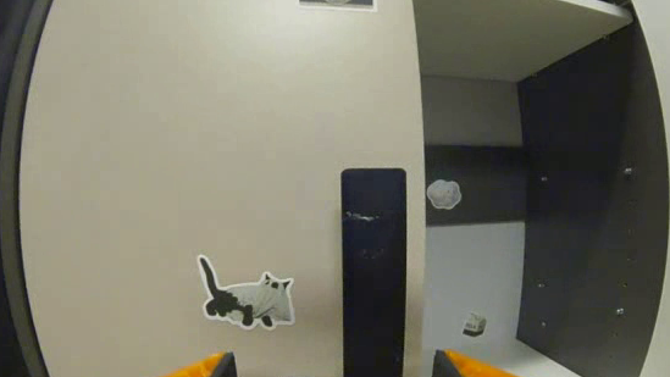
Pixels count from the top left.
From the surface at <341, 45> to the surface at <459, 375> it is 192 millimetres.
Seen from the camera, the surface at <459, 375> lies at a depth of 124 millimetres.
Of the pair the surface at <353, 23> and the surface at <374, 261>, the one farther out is the surface at <353, 23>.
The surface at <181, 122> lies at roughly 196 millimetres from the camera.
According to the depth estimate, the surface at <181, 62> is 197 millimetres from the camera.
